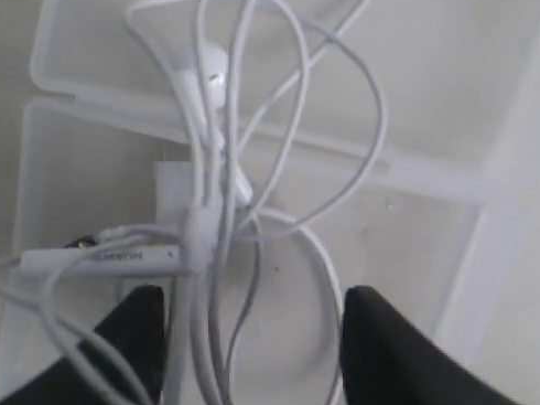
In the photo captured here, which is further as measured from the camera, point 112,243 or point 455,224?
point 455,224

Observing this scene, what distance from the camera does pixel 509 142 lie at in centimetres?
13.6

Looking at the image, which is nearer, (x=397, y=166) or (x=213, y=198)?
(x=213, y=198)

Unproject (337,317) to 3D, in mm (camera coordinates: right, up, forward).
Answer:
(18, -30, 146)

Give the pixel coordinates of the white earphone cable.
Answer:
(233,219)

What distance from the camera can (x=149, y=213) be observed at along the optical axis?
13.8 centimetres

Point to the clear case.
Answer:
(430, 64)

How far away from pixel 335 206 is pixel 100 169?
0.060 metres

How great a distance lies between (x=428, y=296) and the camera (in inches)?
5.77

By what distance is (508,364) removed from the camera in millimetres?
153

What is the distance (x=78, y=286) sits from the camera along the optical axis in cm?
13.7

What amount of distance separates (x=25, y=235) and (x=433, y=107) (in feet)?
0.352

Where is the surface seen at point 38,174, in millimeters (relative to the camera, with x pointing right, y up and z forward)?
(-58, 7, 134)

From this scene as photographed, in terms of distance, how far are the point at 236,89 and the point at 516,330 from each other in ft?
0.324

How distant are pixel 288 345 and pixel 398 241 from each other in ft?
0.134

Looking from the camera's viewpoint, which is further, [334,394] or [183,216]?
[334,394]

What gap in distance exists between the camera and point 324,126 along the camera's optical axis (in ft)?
0.438

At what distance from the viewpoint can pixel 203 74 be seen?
0.117 meters

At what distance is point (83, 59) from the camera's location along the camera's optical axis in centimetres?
12.7
